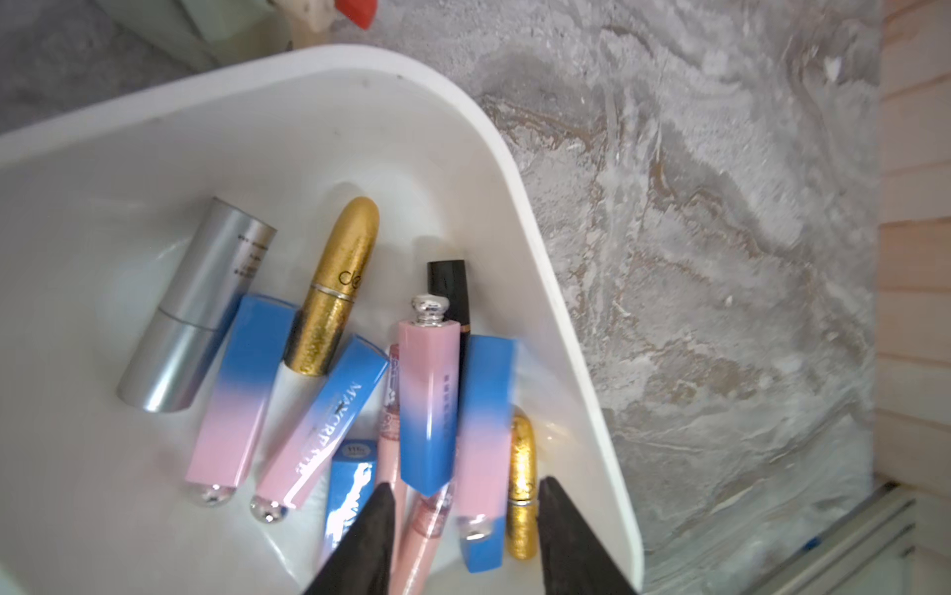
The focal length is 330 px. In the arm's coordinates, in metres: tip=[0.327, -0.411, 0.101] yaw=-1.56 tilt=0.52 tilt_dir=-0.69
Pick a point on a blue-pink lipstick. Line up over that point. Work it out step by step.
Blue-pink lipstick: at (322, 422)
Spot straight below the gripper: (426, 422)
Error right in the image: about -0.041 m
Error up in the image: about 0.001 m
Image right, in the arm's axes = (cos(yaw), sin(yaw)) = (cos(-1.56), sin(-1.56)) = (0.011, -1.000)
Image up, in the arm's axes = (-sin(yaw), cos(yaw)) = (1.000, 0.011)
Move = error right * image right + error up * image up = -0.041 * (0.011, -1.000) + 0.001 * (1.000, 0.011) = (0.001, 0.041) m
Target = tip + move = (0.327, -0.411) + (0.001, 0.041) = (0.328, -0.370) m
Distance to move = sqrt(0.001^2 + 0.041^2) = 0.041 m
Already lined up (within 0.02 m)? 0.041 >= 0.02, so no
